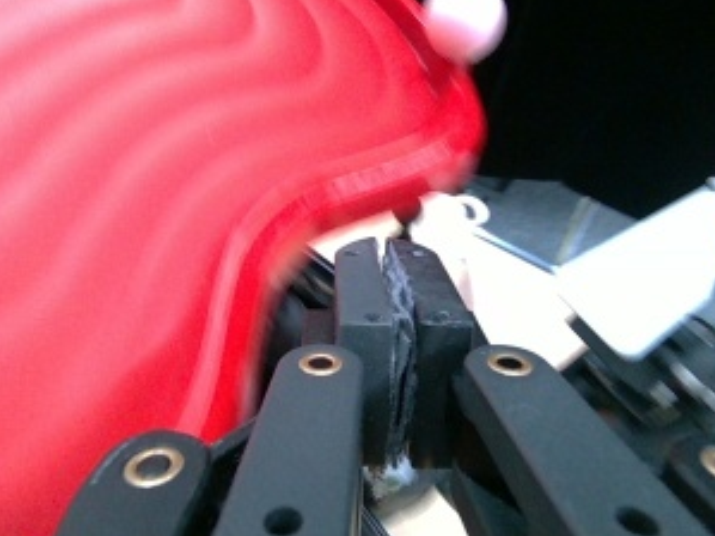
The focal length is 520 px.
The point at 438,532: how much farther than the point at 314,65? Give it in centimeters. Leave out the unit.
19.6
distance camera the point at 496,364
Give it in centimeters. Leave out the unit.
7.5
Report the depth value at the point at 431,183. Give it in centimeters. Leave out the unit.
18.2
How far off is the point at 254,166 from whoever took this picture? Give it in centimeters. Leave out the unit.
17.9
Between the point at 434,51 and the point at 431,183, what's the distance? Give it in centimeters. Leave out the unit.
7.5
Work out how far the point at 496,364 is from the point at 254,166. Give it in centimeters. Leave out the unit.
12.8
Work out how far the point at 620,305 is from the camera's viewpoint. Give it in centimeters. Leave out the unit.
22.6
